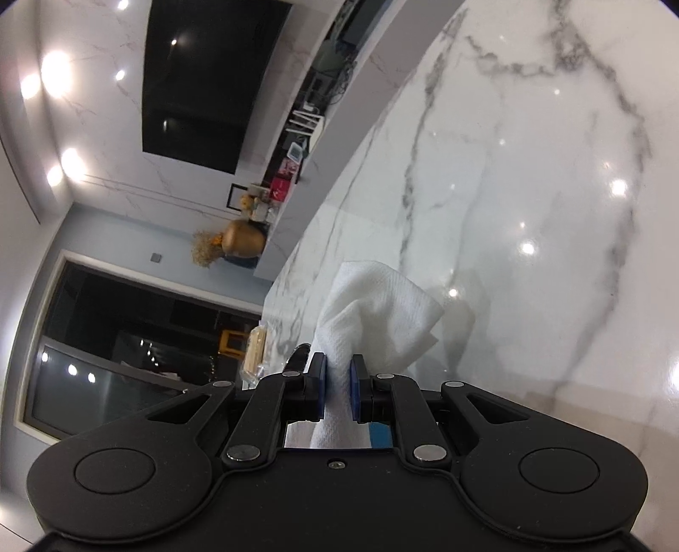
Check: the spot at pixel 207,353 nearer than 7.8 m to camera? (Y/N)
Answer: Y
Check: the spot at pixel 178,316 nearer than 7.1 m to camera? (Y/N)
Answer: Y
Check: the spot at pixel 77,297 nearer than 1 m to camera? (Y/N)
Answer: N
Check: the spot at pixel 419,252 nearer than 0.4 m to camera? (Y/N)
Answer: Y
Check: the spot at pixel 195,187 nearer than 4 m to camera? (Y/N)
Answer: Y
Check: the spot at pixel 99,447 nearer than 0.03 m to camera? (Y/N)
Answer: N
